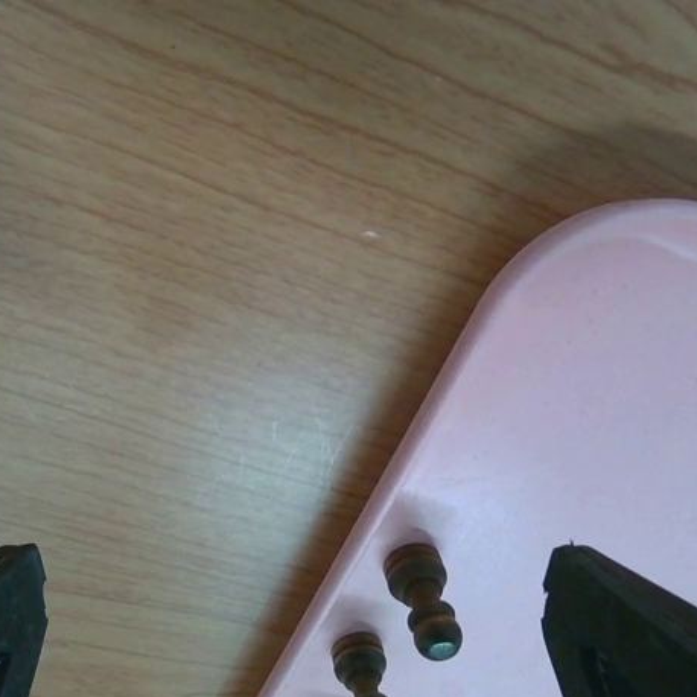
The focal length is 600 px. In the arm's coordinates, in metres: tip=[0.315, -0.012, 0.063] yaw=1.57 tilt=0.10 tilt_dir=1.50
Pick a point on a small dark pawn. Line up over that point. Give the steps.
Small dark pawn: pixel (416, 577)
Going straight down, the gripper lands at: (274, 421)
Gap right in the picture ≈ 0.035 m
Gap up in the picture ≈ -0.041 m
Picture right, in the arm's axes = (cos(yaw), sin(yaw)) = (cos(1.57), sin(1.57)) = (0.001, 1.000)
Picture up, in the arm's axes = (-sin(yaw), cos(yaw)) = (-1.000, 0.001)
Move = gap right × picture right + gap up × picture up = 0.035 × (0.001, 1.000) + (-0.041) × (-1.000, 0.001) = (0.041, 0.035) m
Target = tip + move = (0.315, -0.012) + (0.041, 0.035) = (0.356, 0.023) m
Length of the move = √(0.041² + 0.035²) = 0.054 m
Already lined up (within 0.02 m)? 0.054 ≥ 0.02, so no
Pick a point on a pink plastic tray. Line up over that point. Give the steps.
Pink plastic tray: pixel (603, 411)
Going straight down, the gripper lands at: (274, 421)
Gap right in the picture ≈ 0.080 m
Gap up in the picture ≈ 0.000 m
Picture right, in the arm's axes = (cos(yaw), sin(yaw)) = (cos(1.57), sin(1.57)) = (0.001, 1.000)
Picture up, in the arm's axes = (-sin(yaw), cos(yaw)) = (-1.000, 0.001)
Move = gap right × picture right + gap up × picture up = 0.080 × (0.001, 1.000) + 0.000 × (-1.000, 0.001) = (0.000, 0.080) m
Target = tip + move = (0.315, -0.012) + (0.000, 0.080) = (0.315, 0.068) m
Length of the move = √(0.000² + 0.080²) = 0.080 m
Already lined up (within 0.02 m)? 0.080 ≥ 0.02, so no
